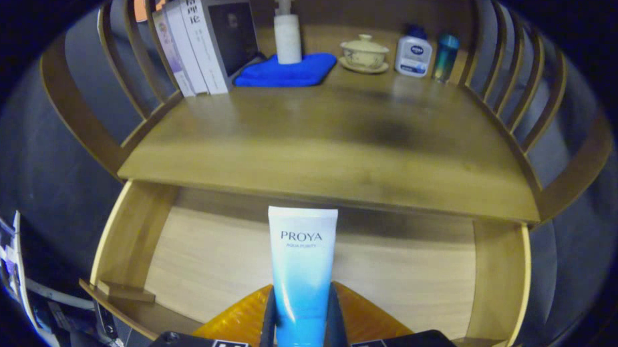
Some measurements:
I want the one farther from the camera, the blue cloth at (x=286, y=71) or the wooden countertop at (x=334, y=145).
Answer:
The blue cloth.
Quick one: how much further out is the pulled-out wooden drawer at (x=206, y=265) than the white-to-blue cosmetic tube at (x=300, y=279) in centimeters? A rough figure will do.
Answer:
Approx. 12 centimetres.
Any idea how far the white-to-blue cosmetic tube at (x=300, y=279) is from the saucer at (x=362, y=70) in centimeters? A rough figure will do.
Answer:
Approx. 36 centimetres.
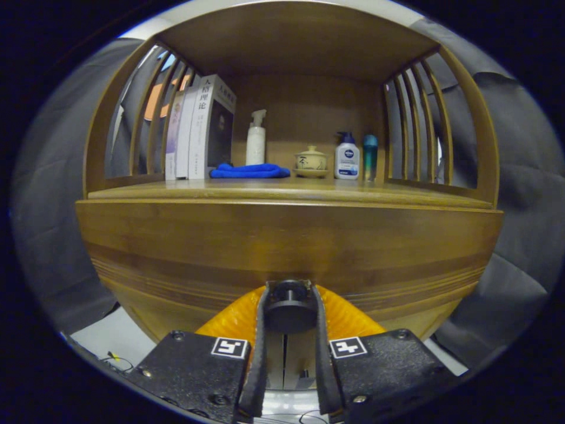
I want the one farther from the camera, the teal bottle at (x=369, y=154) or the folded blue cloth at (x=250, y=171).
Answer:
The teal bottle.
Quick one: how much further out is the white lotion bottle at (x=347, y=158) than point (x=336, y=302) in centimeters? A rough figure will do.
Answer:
Approx. 32 centimetres.
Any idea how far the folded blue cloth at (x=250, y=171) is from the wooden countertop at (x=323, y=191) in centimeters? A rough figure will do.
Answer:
Approx. 24 centimetres.
